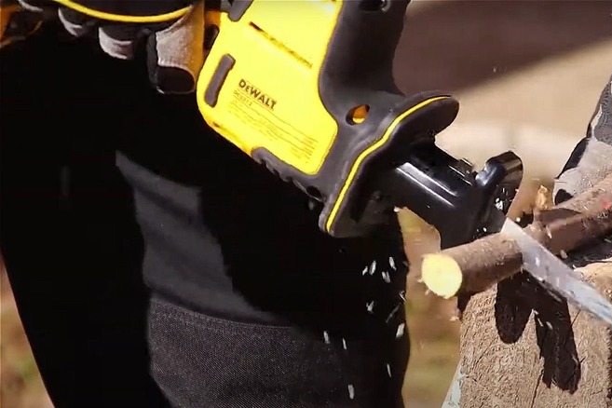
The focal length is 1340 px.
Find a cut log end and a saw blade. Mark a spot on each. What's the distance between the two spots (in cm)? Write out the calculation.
Cut log end: at (442, 275), depth ≈ 87.0 cm
Saw blade: at (585, 295), depth ≈ 88.4 cm
Difference across the image ≈ 9.7 cm
Depth difference = 88.4 - 87.0 = 1.4 cm
Distance = √(difference across the image² + depth difference²) = √(9.7² + 1.4²) = 9.8 cm
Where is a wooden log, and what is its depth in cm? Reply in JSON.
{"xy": [544, 229], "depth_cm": 92.5}
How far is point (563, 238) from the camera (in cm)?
93.0
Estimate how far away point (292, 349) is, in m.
1.196
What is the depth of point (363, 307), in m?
1.204
